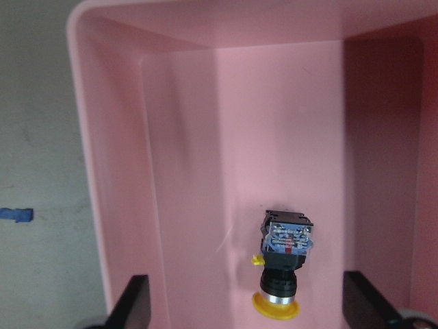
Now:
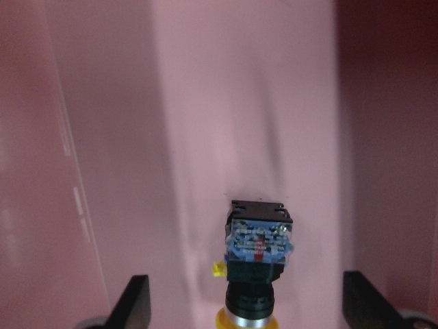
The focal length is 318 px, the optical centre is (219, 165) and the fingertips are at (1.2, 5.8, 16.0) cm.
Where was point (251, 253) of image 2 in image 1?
[283, 247]
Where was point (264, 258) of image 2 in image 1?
[292, 251]
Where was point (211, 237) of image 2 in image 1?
[249, 238]
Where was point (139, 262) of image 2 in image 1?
[193, 258]
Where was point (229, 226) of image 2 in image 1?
[265, 228]
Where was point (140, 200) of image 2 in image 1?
[198, 210]
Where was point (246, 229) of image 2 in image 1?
[280, 230]
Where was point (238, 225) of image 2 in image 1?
[274, 226]
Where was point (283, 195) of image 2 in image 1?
[303, 207]
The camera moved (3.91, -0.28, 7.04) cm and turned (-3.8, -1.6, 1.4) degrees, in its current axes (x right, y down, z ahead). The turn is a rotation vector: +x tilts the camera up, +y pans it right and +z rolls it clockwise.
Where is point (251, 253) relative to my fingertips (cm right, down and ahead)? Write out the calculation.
Same point in image 1: (283, 247)
Lens distortion: small
Corrected for the turn = (283, 247) rotated by (3.8, 1.6, -1.4) degrees = (293, 224)
Parallax in x = 293 - 251 = 42 px
Pixels from centre = 293 - 219 = 74 px
Depth = (focal length * move right - pixels from centre * move ahead) / parallax = (318 * 3.91 - 74 * 7.04) / 42 = (1243.38 - 520.96) / 42 = 722.42 / 42 = 17.2 cm
Right of the camera = (x - centre x) * depth / focal length = (251 - 219) * 17.2 / 318 = 1.7 cm
Down from the camera = (y - centre y) * depth / focal length = (253 - 165) * 17.2 / 318 = 4.8 cm
Offset = (right, down, depth) - fingertips = (1.7, 4.8, 17.2) - (1.2, 5.8, 16.0) = (0.5, -1.0, 1.2) cm
Would the fingertips close on that exact spot? maybe
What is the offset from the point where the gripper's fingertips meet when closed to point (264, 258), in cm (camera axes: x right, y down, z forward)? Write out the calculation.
Same point in image 1: (292, 251)
Lens distortion: small
Corrected for the turn = (292, 251) rotated by (3.8, 1.6, -1.4) degrees = (302, 227)
Parallax in x = 302 - 264 = 38 px
Pixels from centre = 302 - 219 = 83 px
Depth = (focal length * move right - pixels from centre * move ahead) / parallax = (318 * 3.91 - 83 * 7.04) / 38 = (1243.38 - 584.32) / 38 = 659.06 / 38 = 17.3 cm
Right of the camera = (x - centre x) * depth / focal length = (264 - 219) * 17.3 / 318 = 2.4 cm
Down from the camera = (y - centre y) * depth / focal length = (258 - 165) * 17.3 / 318 = 5.1 cm
Offset = (right, down, depth) - fingertips = (2.4, 5.1, 17.3) - (1.2, 5.8, 16.0) = (1.2, -0.7, 1.3) cm
Would the fingertips close on that exact spot? maybe
